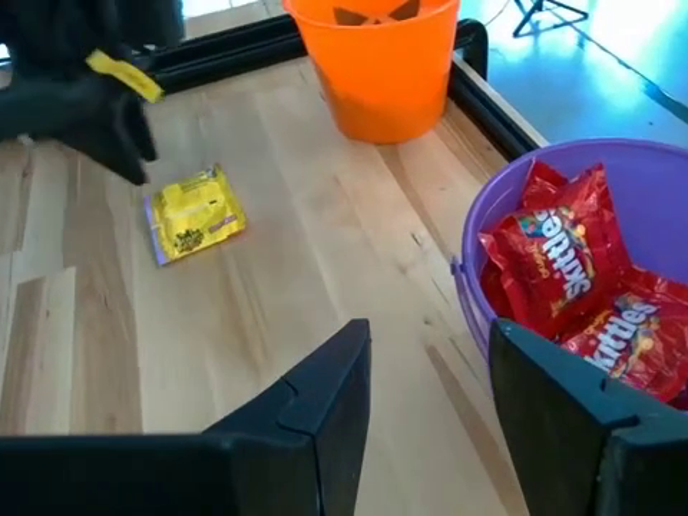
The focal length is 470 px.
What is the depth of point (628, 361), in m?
0.224
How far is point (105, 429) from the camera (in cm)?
28.3
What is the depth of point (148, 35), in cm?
31.2
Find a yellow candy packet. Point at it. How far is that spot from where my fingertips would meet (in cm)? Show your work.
Where the fingertips would meet: pixel (438, 338), depth: about 10.9 cm
Yellow candy packet: pixel (194, 212), depth: about 38.2 cm
Forward = object depth - fingertip depth = 38.2 - 10.9 = 27.3 cm
Right of the fingertips: about -17.4 cm
Down from the fingertips: about -5.6 cm
Total distance = sqrt(forward^2 + right^2 + down^2) = sqrt(27.3^2 + (-17.4)^2 + (-5.6)^2) = 32.9 cm
